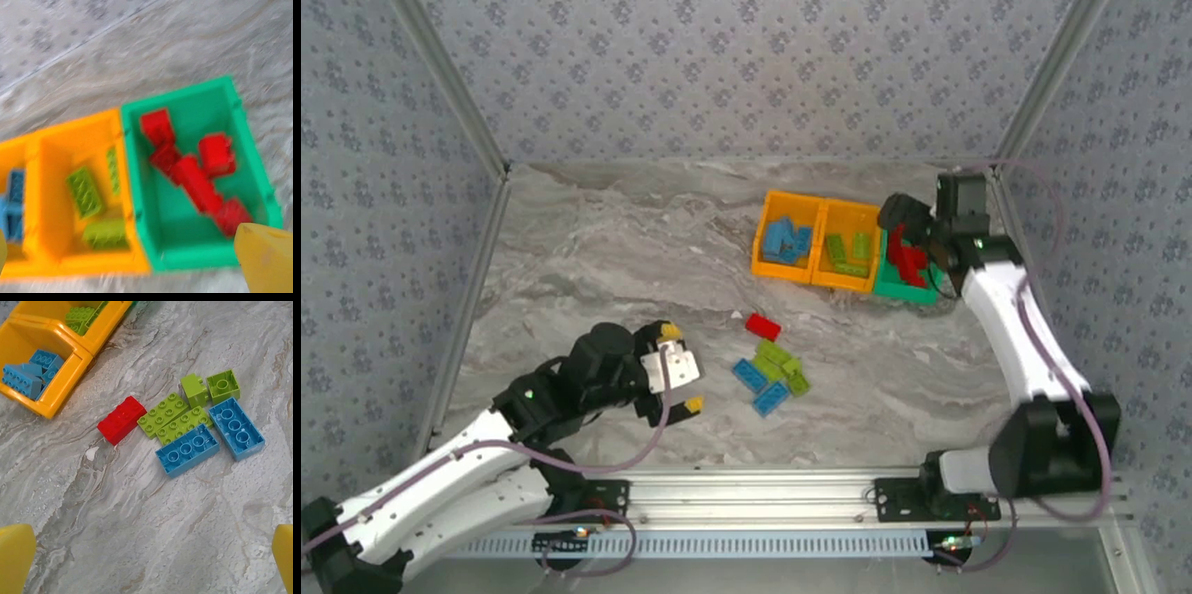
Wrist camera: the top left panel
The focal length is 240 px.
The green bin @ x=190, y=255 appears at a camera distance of 232 mm.
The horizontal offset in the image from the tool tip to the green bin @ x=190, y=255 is 70 mm right.
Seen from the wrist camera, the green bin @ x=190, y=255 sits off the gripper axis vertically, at 124 mm down.
